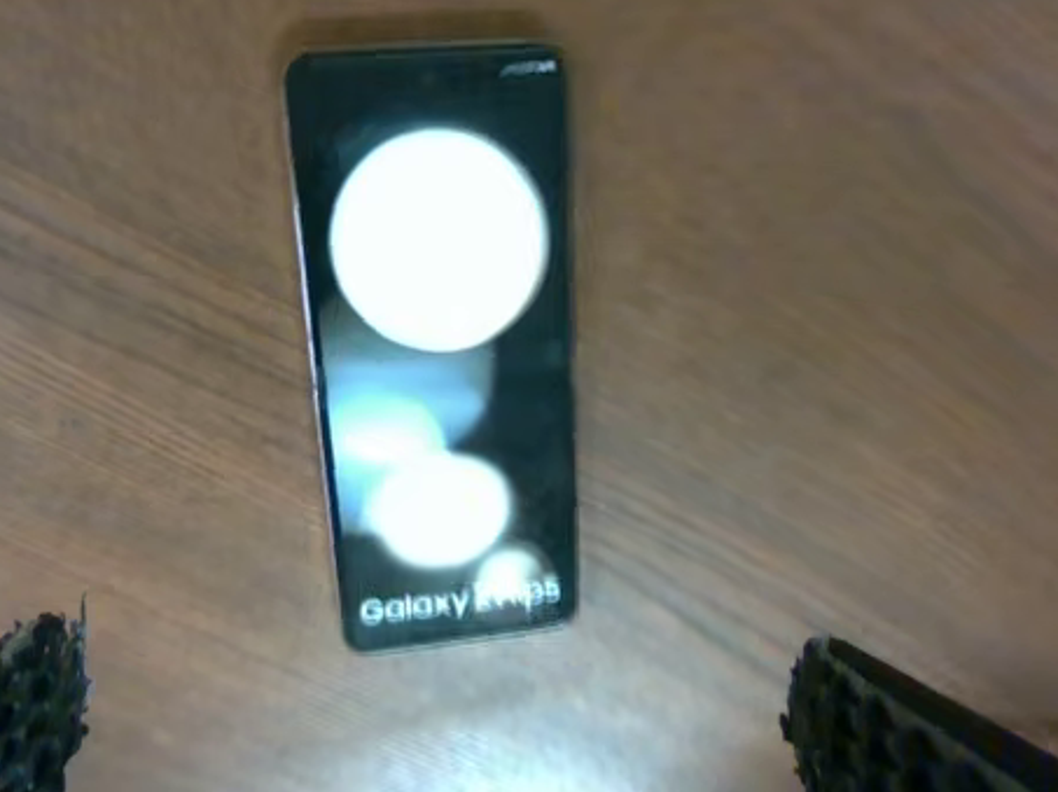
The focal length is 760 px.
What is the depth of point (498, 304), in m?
0.200
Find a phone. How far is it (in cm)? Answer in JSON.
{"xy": [428, 124], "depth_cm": 18.6}
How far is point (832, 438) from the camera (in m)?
0.232
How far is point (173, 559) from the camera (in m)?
0.211
